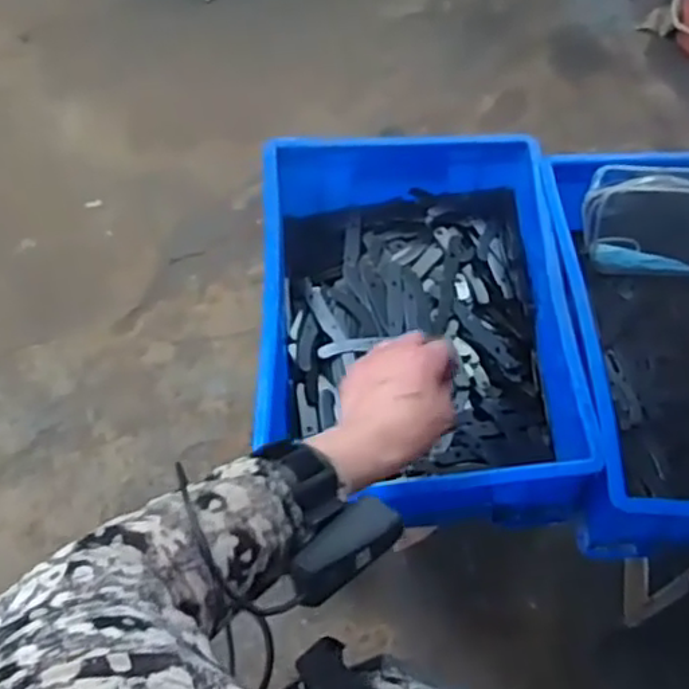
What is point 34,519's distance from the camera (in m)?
1.518

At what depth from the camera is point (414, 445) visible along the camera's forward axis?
1.790 feet

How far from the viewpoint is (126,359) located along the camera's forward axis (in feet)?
5.568

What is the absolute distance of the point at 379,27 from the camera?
6.807 feet

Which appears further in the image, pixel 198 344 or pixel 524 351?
pixel 198 344

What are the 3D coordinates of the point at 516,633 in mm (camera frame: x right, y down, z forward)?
(303, 507, 1372)

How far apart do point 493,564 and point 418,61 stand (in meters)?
1.279

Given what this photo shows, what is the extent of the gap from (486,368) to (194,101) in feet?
4.368

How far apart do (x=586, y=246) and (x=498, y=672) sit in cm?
82.9

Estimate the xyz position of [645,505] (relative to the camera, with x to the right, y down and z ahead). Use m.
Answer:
(0.253, 0.135, 0.647)

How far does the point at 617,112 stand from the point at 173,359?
4.017 feet

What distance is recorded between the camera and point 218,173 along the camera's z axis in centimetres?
183.3

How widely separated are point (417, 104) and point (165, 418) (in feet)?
3.213

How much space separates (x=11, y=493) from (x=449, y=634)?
2.784 ft

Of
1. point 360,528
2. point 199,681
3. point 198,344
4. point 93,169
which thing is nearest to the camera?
point 199,681

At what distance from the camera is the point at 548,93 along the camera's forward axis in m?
1.912

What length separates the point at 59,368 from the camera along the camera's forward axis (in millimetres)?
1711

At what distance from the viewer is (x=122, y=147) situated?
1.921 metres

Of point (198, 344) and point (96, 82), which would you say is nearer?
point (198, 344)

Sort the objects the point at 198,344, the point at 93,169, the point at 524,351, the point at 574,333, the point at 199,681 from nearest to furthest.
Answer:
the point at 199,681 → the point at 574,333 → the point at 524,351 → the point at 198,344 → the point at 93,169

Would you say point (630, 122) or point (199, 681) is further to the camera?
point (630, 122)

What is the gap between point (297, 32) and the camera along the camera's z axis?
6.757 feet

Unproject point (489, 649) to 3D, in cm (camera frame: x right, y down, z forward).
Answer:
(25.5, 53.3, 137.0)
